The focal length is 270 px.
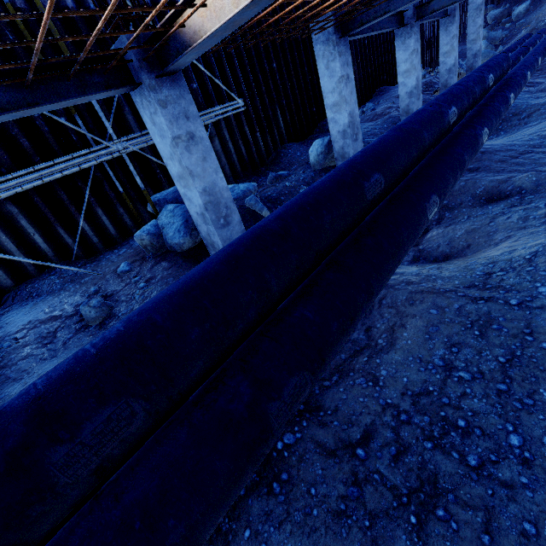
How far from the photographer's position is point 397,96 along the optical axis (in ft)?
48.6

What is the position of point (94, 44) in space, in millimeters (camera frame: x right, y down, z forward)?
(-4401, -5620, 6723)

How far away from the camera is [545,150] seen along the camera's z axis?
25.6 feet

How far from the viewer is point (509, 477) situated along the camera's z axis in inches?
78.5

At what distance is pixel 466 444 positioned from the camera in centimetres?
221

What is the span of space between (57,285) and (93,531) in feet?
20.5

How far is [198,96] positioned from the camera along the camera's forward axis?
8.76 m

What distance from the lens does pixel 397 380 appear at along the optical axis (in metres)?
2.77

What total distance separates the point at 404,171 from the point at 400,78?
9.02 metres

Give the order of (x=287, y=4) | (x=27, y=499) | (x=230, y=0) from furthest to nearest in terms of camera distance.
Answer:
(x=287, y=4), (x=230, y=0), (x=27, y=499)

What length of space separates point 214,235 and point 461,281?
395 cm

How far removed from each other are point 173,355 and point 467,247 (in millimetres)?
6183

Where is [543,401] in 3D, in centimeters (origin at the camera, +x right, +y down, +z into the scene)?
(226, 107, 227)

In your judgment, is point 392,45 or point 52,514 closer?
point 52,514

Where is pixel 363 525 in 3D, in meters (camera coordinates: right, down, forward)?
(0.65, 1.82, 1.97)

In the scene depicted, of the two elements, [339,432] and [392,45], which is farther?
[392,45]

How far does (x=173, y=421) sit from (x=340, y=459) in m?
1.44

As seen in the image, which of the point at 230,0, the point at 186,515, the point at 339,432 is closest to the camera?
the point at 186,515

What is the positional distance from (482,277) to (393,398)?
7.93ft

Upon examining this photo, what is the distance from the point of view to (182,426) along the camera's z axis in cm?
176

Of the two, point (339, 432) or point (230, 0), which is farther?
point (230, 0)

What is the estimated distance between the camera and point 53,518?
133 cm

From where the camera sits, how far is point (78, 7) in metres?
6.50
